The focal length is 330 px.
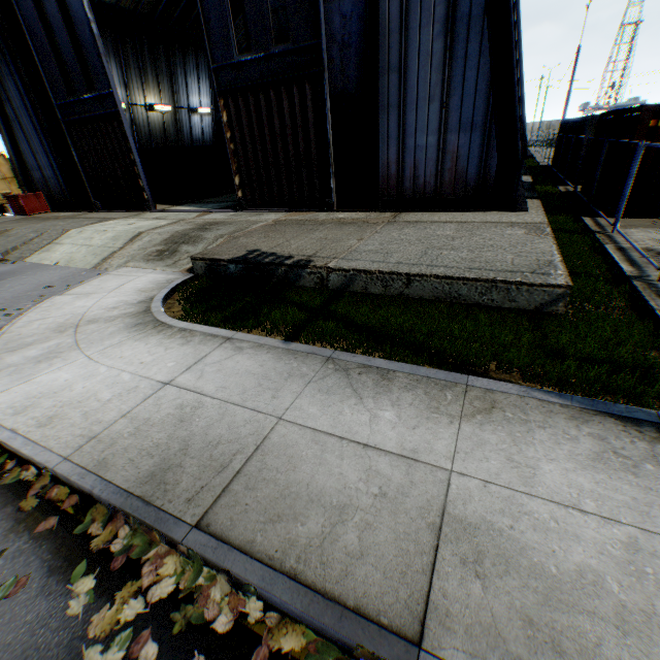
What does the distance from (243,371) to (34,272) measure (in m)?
11.0

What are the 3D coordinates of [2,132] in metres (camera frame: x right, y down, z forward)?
(-18.81, -11.34, 18.95)

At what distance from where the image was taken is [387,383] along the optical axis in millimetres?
4219

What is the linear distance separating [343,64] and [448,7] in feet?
10.4

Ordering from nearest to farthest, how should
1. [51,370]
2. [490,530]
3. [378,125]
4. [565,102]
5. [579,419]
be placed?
[490,530]
[579,419]
[51,370]
[378,125]
[565,102]

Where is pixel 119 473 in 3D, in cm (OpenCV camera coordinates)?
(-211, 144, 331)

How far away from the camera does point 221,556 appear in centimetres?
255

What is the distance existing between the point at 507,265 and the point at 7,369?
8685 millimetres

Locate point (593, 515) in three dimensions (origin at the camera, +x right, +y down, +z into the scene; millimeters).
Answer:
(2076, 1458, 2600)

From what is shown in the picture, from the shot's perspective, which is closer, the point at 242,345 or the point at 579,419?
the point at 579,419

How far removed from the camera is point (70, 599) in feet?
8.31

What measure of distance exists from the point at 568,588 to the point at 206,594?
2.55 meters

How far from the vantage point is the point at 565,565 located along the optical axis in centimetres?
232

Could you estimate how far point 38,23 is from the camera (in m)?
14.5

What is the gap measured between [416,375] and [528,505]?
6.15 ft

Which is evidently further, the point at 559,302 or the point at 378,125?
the point at 378,125

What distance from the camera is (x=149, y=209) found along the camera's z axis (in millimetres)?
16828

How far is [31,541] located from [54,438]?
1.17 meters

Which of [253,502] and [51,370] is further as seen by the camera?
[51,370]

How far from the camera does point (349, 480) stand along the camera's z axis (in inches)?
120

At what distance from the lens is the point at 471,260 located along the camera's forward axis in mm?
6555

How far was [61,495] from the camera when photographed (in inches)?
131

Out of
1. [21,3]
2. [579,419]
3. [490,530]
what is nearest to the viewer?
[490,530]
